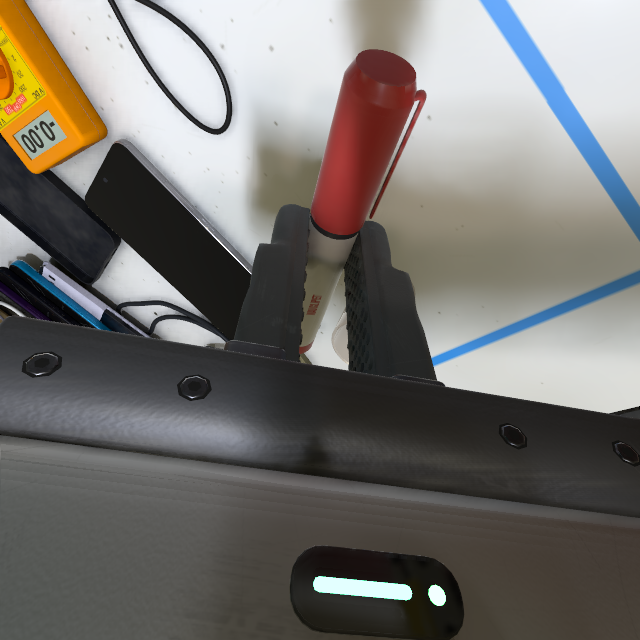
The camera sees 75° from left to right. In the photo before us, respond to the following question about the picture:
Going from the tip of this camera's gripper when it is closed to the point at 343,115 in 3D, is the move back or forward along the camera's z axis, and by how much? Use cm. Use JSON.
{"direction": "back", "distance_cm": 5.1}

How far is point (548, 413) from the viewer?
72 millimetres

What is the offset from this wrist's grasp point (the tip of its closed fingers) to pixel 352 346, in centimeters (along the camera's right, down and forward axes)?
(0.6, 3.7, -3.5)

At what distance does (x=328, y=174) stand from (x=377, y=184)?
0.046ft

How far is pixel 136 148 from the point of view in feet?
0.885

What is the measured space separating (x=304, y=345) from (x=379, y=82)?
0.126m

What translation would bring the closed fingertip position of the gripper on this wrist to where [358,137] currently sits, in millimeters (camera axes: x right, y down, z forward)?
(6, -14, -50)

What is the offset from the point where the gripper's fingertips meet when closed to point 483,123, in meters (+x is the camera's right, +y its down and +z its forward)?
(0.075, -0.064, 0.047)

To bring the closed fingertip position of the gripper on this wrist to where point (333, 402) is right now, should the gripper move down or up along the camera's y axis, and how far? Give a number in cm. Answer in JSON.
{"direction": "down", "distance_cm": 4.3}

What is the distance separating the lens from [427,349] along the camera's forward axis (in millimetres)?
98

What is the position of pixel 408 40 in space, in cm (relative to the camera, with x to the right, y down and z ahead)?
(4.0, -12.6, 18.6)

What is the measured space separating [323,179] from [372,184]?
14 millimetres

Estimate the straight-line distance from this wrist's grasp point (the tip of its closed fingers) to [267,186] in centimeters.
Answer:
12.5

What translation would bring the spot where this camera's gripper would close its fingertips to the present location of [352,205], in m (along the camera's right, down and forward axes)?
(0.006, -0.003, -0.031)

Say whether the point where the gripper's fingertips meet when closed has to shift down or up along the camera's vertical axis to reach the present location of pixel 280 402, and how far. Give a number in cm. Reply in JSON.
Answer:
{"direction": "down", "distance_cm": 4.2}

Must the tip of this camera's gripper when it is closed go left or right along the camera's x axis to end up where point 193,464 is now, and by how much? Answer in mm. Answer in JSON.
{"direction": "left", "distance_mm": 19}

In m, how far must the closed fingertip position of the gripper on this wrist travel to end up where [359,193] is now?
0.036

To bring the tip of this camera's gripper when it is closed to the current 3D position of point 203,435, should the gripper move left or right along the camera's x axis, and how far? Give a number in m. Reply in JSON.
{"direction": "left", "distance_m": 0.018}

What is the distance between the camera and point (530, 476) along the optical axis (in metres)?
0.061

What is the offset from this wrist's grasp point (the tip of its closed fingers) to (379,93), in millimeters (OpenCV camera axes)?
(10, -20, -59)
